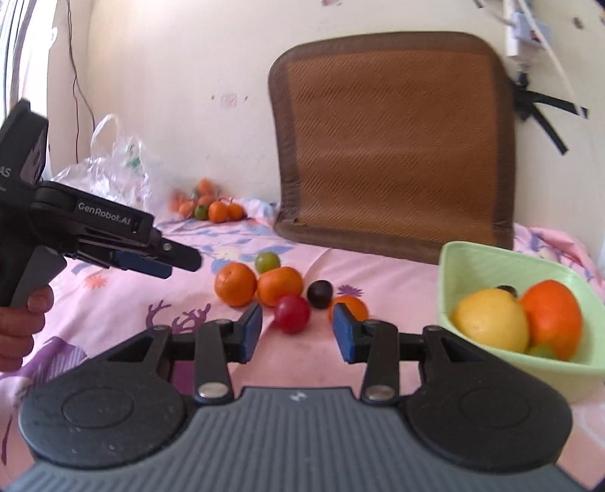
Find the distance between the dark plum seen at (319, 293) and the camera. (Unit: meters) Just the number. 0.238
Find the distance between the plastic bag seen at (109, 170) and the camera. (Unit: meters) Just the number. 0.467
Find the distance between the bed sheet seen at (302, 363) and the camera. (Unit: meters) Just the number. 0.182
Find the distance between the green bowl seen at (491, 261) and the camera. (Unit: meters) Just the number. 0.235
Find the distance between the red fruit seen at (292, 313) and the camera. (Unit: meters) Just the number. 0.206
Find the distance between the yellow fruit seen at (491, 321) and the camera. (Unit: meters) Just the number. 0.132
